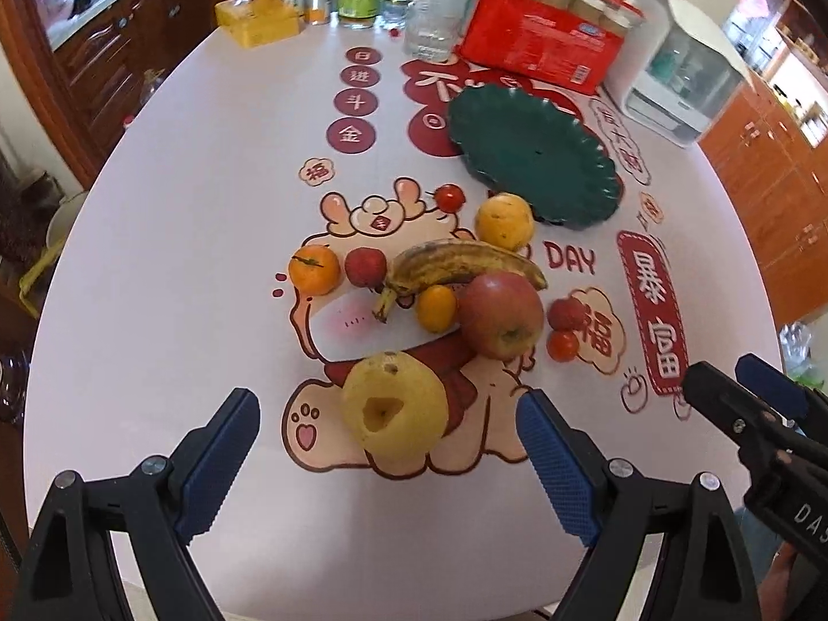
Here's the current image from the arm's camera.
The tangerine width? No need to be exact.

I'd estimate 41 millimeters.

Check which of the dented yellow pear and the red apple is farther from the camera.

That would be the red apple.

Ignore everything else; how wide is the kumquat? No need to be exact.

Just about 33 millimeters.

Identify whichever of the yellow fruit and the green scalloped plate lies farther from the camera.

The green scalloped plate is farther.

